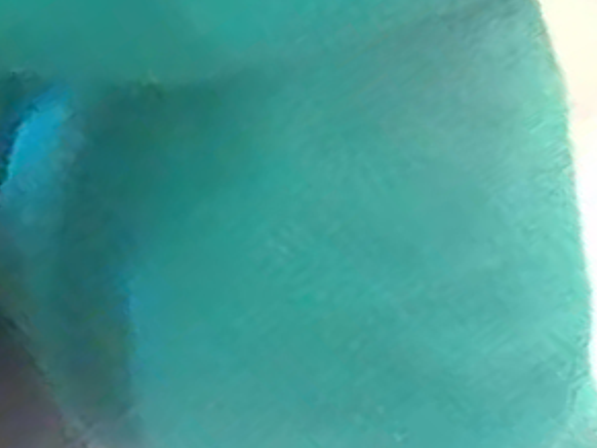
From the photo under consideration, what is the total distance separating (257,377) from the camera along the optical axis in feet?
0.632

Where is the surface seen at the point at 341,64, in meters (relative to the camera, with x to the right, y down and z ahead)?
(0.006, -0.020, 0.177)

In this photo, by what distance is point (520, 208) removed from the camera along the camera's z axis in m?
0.198

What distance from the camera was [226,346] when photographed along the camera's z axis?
19.2cm

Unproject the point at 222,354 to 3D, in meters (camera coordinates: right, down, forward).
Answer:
(-0.010, 0.018, 0.192)

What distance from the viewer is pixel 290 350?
0.193 m

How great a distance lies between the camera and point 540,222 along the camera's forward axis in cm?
20.0

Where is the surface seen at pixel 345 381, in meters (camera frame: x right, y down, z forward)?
(0.007, 0.022, 0.194)

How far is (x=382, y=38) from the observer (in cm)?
17.6

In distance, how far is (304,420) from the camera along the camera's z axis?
195 mm

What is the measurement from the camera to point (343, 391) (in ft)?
0.639

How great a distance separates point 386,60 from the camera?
17.9cm
